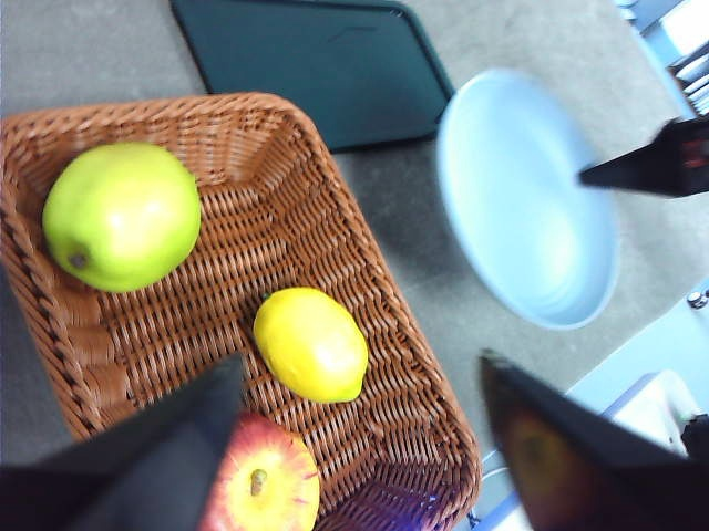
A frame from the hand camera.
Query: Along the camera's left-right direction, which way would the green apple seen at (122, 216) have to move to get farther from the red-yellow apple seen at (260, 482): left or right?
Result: Left.
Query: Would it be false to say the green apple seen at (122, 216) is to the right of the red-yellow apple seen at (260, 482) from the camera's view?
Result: Yes.
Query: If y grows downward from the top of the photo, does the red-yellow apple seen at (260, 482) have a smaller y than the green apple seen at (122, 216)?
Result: No.
